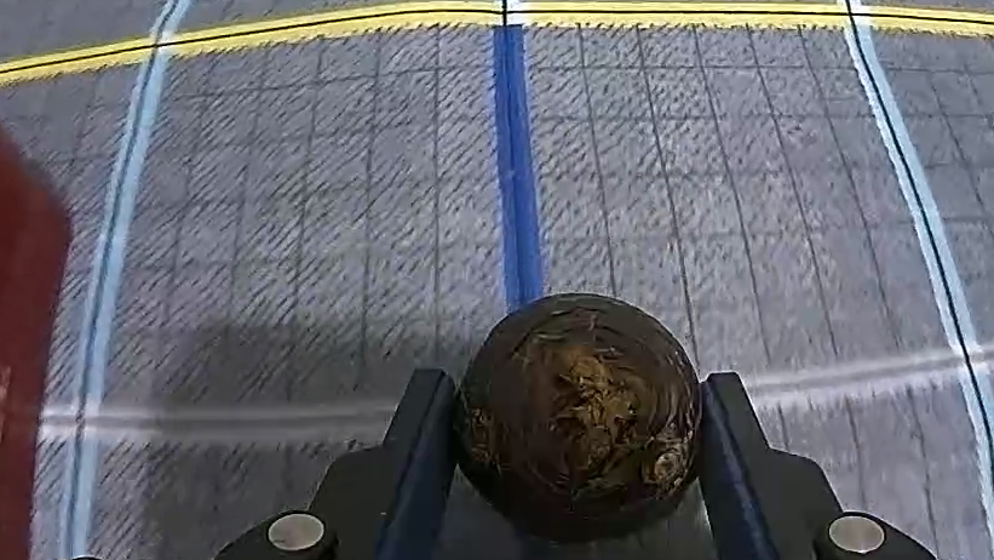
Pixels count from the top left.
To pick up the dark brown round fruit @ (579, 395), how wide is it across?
About 3.6 centimeters

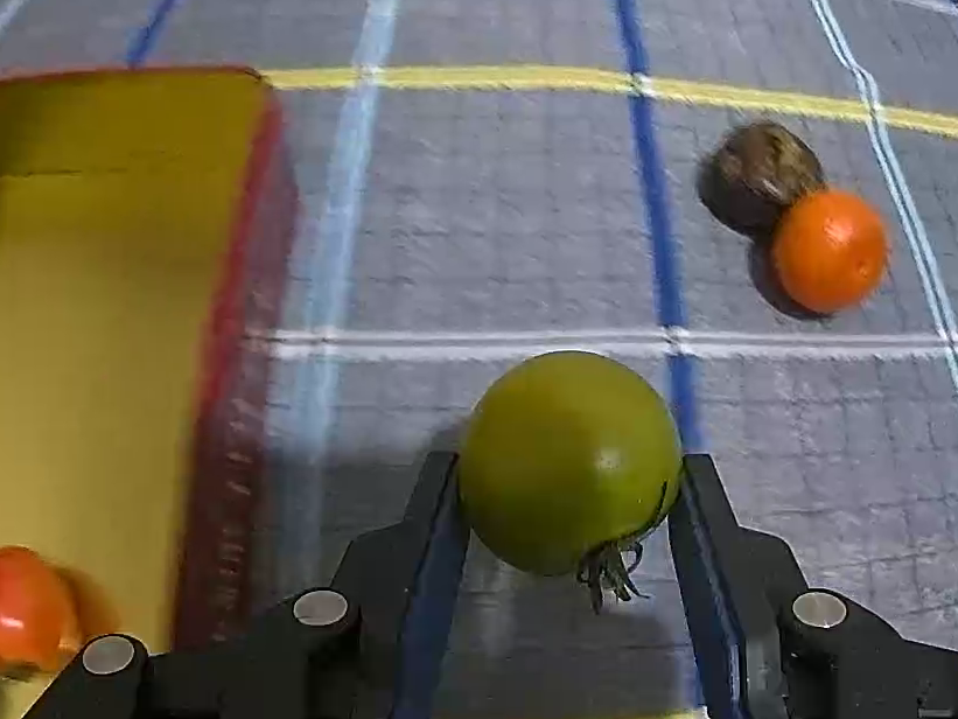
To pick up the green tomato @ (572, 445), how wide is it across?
About 3.3 centimeters

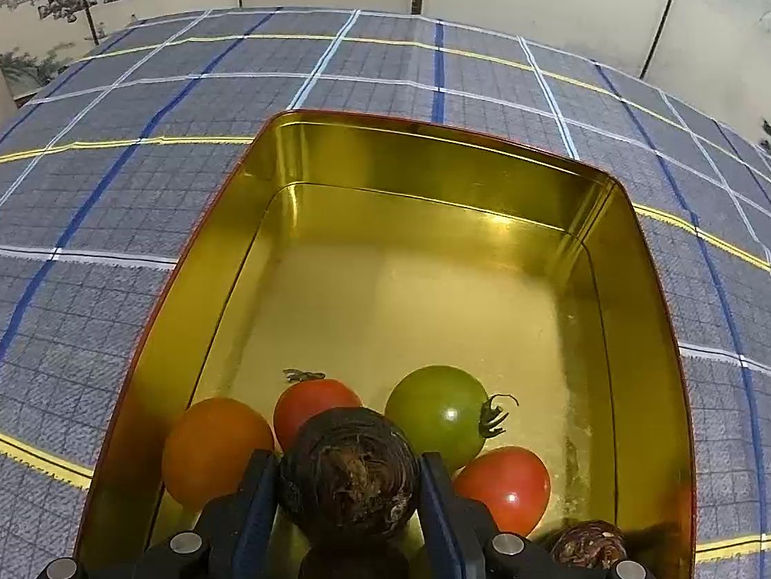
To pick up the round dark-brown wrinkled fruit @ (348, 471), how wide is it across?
About 3.5 centimeters

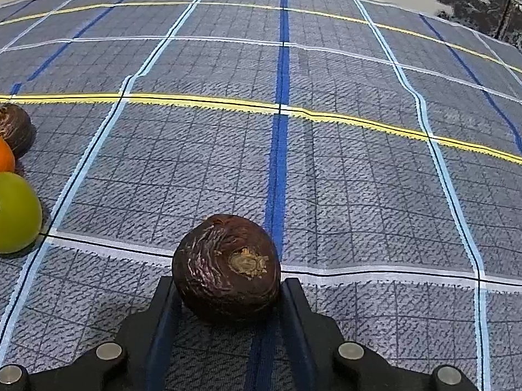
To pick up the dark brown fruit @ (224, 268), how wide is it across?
About 3.6 centimeters

